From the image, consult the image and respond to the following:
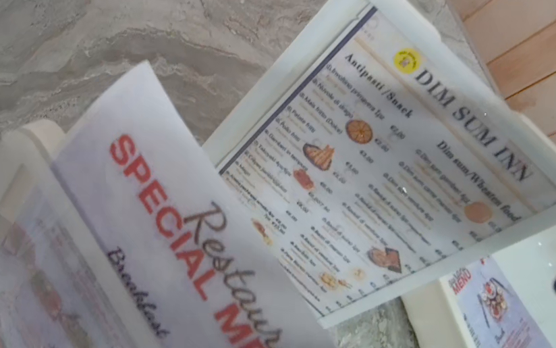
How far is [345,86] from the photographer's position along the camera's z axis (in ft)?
0.858

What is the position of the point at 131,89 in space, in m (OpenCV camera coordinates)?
(-0.037, -0.020, 0.107)

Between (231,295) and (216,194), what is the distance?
0.077 feet

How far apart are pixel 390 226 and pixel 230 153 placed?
11.1 cm

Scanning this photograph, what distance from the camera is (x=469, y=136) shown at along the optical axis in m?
0.256

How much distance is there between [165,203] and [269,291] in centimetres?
3.2

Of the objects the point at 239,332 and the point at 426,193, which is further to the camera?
the point at 426,193

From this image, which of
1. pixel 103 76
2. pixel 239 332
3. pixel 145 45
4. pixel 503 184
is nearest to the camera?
pixel 239 332

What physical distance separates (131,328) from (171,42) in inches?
12.42

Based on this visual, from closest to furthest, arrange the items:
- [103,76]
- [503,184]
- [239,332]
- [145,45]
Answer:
[239,332] → [503,184] → [103,76] → [145,45]

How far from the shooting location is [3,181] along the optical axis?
0.451 feet

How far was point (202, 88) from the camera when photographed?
15.81 inches

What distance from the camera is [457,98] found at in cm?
24.6

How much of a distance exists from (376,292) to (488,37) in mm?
482

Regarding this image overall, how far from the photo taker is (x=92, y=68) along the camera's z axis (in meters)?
0.356

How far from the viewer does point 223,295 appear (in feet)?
0.370

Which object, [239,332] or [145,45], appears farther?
[145,45]

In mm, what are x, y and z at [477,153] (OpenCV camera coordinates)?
(104, -12, 260)

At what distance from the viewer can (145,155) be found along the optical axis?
11.0cm

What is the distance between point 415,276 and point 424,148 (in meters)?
0.092

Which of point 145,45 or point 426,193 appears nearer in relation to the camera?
point 426,193

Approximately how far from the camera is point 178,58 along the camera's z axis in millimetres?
399

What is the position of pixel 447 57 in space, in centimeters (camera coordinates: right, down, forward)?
(8.3, -5.6, 23.6)
